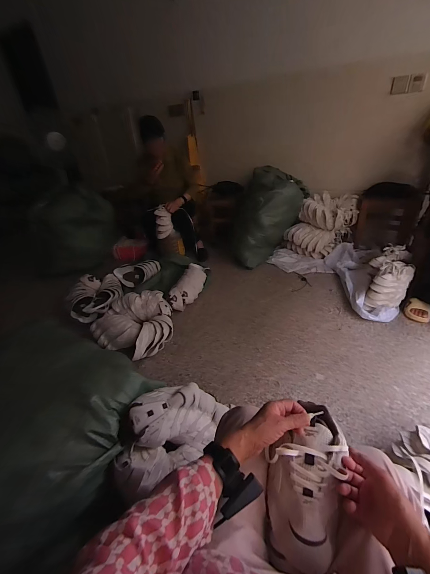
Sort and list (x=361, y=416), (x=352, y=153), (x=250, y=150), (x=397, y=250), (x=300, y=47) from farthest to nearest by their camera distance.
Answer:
(x=250, y=150) → (x=352, y=153) → (x=300, y=47) → (x=397, y=250) → (x=361, y=416)

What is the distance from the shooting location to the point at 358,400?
101.1 centimetres

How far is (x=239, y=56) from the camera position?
2000 mm

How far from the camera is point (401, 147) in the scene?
188.8cm

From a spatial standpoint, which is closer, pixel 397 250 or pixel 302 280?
pixel 397 250

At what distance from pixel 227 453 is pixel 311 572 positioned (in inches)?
7.84

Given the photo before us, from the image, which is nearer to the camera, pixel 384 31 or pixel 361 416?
pixel 361 416

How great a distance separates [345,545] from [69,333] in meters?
1.204

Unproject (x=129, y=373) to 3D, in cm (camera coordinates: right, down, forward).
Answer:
(-27.8, 28.2, 86.0)

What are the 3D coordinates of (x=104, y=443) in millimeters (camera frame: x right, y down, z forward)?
(-302, 429, 722)

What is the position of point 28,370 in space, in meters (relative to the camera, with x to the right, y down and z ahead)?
(-0.678, 0.302, 0.956)

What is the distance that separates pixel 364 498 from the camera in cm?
41.4

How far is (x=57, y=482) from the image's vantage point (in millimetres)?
620

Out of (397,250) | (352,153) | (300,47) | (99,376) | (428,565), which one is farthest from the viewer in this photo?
(352,153)

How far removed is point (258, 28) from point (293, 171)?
3.391 ft

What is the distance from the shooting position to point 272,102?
7.090 ft

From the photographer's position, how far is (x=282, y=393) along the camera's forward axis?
1069 millimetres

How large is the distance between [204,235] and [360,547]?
1.972 m

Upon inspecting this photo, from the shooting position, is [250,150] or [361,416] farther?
[250,150]

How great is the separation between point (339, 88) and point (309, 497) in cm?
243.3

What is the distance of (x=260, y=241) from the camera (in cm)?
180.0

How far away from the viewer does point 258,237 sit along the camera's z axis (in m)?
1.788

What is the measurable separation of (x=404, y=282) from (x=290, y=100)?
1700 mm
